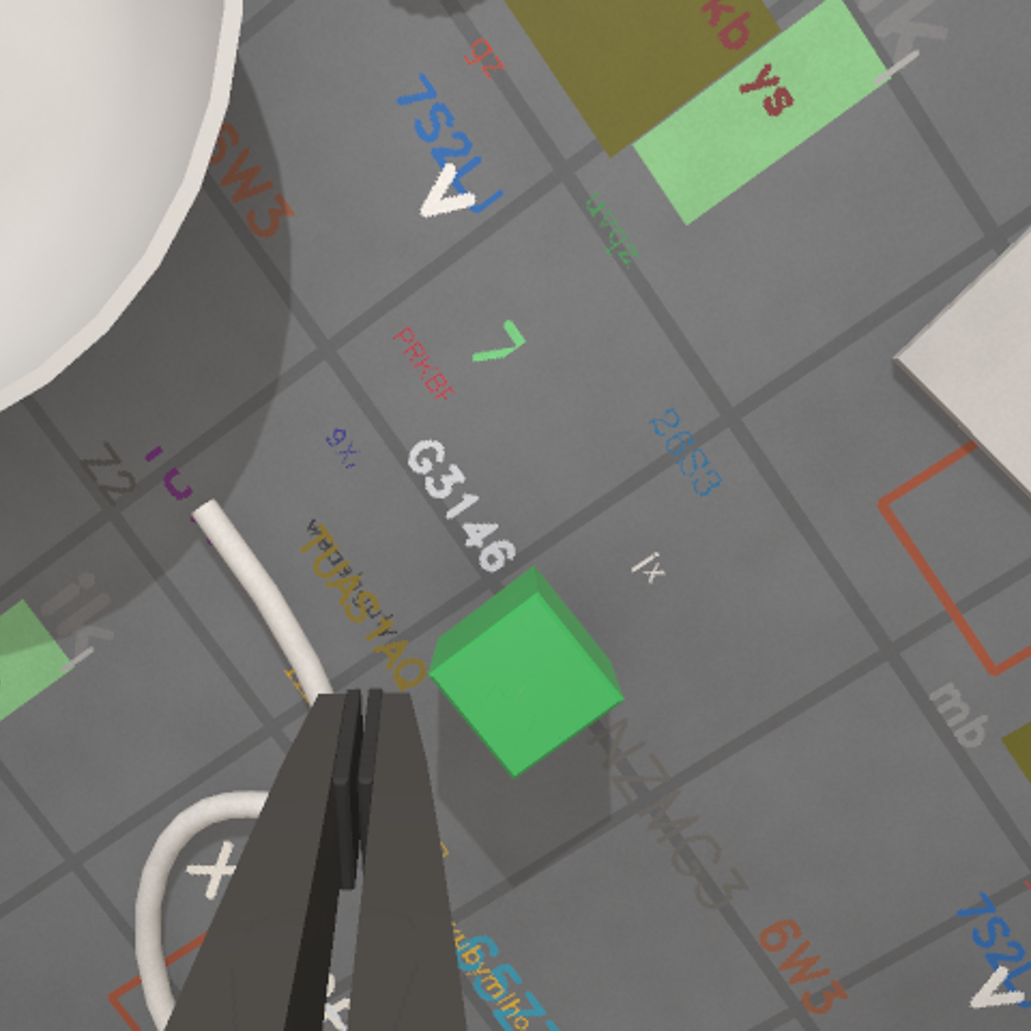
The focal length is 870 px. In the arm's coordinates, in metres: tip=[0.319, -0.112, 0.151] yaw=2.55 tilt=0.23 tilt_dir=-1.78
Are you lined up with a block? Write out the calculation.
Block: at (525, 673)
Going straight down, the gripper lands at: (415, 620)
Offset right in the picture ≈ 0.022 m
Offset up in the picture ≈ -0.003 m
Picture right, in the arm's axes = (cos(yaw), sin(yaw)) = (cos(2.55), sin(2.55)) = (-0.830, 0.558)
Picture up, in the arm's axes = (-sin(yaw), cos(yaw)) = (-0.558, -0.830)
Move = offset right · picture right + offset up · picture up = 0.022 · (-0.830, 0.558) + (-0.003) · (-0.558, -0.830) = (-0.017, 0.015) m
New position = tip + move = (0.319, -0.112) + (-0.017, 0.015) = (0.302, -0.097) m
Distance to move = √((-0.017)² + 0.015²) = 0.023 m
Lined up (within 0.02 m)? 0.023 ≥ 0.02, so no
